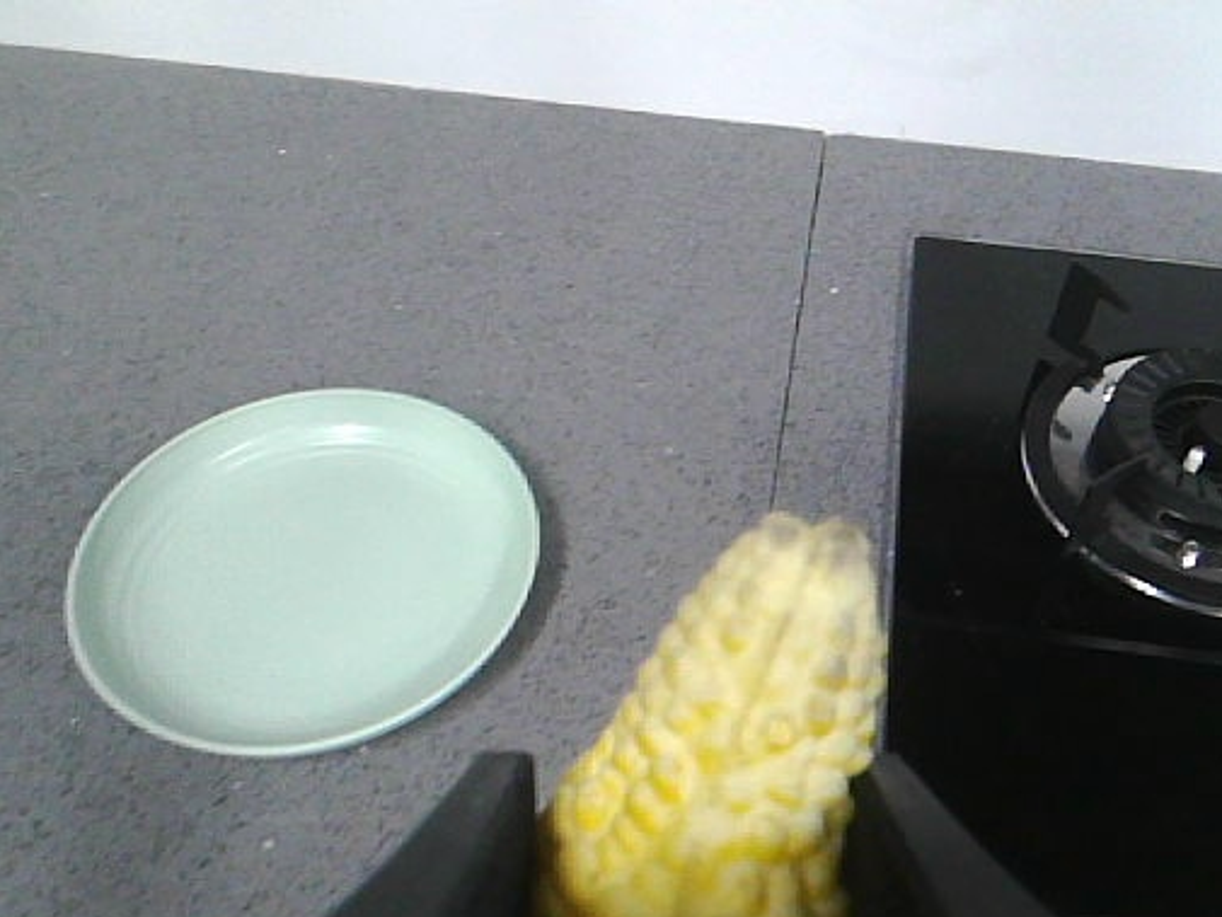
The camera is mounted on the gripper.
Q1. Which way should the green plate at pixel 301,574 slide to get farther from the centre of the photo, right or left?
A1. left

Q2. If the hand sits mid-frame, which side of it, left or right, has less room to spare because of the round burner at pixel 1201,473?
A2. right

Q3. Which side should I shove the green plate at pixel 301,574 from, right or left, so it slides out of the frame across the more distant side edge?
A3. left

